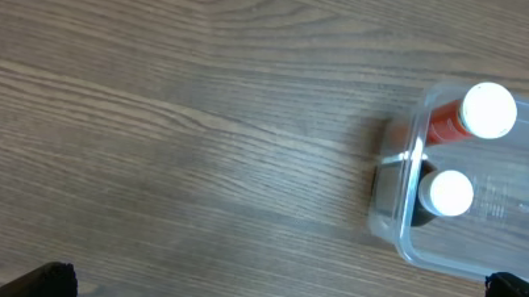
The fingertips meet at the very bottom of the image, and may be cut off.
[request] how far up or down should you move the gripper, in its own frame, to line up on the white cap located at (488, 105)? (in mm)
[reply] Down: 24 mm.
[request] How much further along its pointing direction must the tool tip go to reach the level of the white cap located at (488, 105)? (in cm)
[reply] 16.9 cm.
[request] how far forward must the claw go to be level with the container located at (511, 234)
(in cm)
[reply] 24.8 cm.
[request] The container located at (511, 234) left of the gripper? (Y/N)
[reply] N.
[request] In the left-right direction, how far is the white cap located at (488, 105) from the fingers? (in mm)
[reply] Right: 128 mm.
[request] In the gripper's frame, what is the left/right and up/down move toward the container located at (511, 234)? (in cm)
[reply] Right: 22.0 cm, down: 18.6 cm.
